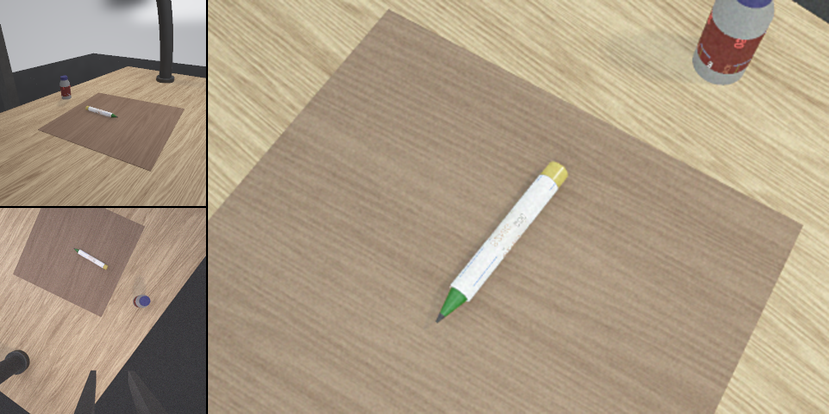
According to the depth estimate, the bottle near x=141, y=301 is 414 millimeters from the camera.
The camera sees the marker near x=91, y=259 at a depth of 494 millimeters.
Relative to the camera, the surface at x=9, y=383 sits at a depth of 550 millimeters.
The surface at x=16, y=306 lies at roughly 534 millimeters from the camera.
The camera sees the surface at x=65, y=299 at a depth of 523 millimeters.
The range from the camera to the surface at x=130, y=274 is 507 millimeters.
